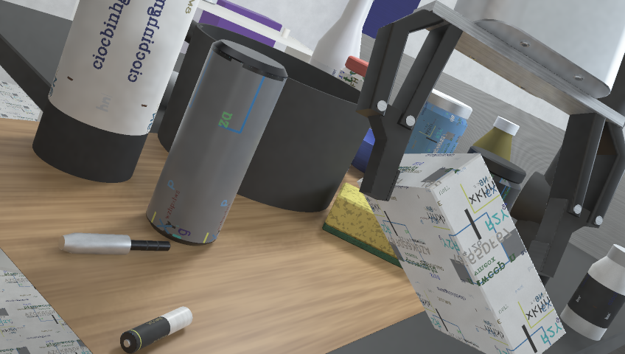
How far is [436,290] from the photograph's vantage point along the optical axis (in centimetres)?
28.7

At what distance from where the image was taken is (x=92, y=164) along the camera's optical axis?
0.43 m

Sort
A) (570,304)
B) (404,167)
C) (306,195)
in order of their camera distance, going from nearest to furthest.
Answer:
(404,167)
(306,195)
(570,304)

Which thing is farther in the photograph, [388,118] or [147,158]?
[147,158]

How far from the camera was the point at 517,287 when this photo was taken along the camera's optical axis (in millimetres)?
252

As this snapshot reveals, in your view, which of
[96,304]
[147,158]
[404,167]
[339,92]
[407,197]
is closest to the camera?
[407,197]

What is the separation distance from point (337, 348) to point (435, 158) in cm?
15.7

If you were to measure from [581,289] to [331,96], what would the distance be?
12.83 inches

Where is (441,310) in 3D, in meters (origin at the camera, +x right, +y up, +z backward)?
(0.063, -0.066, -0.296)

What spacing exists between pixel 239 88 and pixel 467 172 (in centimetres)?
17.8

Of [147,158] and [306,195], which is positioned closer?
[147,158]

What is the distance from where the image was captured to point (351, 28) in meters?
0.78

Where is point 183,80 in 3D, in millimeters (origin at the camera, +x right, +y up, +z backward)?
(-120, 91, -561)

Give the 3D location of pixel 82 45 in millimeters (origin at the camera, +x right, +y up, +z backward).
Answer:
(-157, 90, -409)

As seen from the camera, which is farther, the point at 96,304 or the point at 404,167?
the point at 96,304

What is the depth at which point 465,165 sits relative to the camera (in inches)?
9.48

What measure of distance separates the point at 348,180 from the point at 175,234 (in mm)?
391

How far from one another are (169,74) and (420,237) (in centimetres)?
25.6

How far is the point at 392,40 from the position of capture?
25.7 centimetres

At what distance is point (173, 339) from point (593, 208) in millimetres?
222

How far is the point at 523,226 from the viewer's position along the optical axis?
62.7cm

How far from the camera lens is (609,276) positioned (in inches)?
23.12

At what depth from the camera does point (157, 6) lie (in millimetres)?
403
